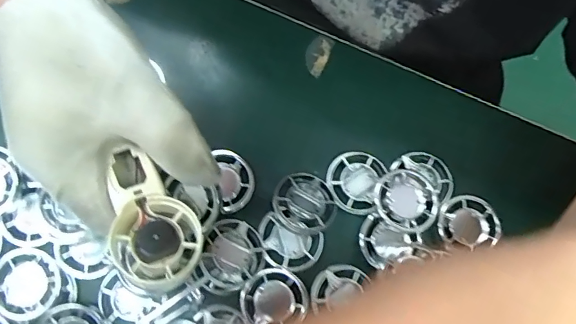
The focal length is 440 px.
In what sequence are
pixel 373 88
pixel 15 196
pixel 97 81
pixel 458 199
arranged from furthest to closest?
pixel 373 88, pixel 458 199, pixel 15 196, pixel 97 81

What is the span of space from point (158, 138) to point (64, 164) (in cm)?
4.1

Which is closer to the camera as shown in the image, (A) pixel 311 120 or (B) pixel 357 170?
(B) pixel 357 170

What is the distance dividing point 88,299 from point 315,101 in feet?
0.700

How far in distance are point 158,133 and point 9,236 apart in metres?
0.134

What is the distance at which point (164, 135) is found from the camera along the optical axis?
0.188 m

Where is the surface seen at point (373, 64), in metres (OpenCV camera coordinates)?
(0.063, -0.074, 0.343)

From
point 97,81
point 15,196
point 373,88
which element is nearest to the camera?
point 97,81

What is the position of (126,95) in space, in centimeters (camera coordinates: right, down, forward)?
(-6.8, -2.8, 17.8)

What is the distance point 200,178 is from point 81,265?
10.6 cm

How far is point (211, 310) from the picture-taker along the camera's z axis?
0.253m

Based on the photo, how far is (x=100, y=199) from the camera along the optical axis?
0.188 meters

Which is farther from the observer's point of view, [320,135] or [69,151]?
[320,135]

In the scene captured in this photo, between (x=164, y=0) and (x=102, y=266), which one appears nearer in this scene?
(x=102, y=266)

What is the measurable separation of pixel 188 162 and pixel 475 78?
1.127 feet

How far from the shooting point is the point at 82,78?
173 millimetres

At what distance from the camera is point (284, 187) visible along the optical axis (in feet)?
0.901

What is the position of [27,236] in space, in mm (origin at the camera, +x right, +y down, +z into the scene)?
(-153, 44, 245)

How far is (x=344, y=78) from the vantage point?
0.346 m

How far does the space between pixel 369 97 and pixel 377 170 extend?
3.10 inches

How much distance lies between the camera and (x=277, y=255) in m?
0.269

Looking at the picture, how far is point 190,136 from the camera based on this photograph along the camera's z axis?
19.5cm

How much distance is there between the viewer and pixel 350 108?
34.8cm
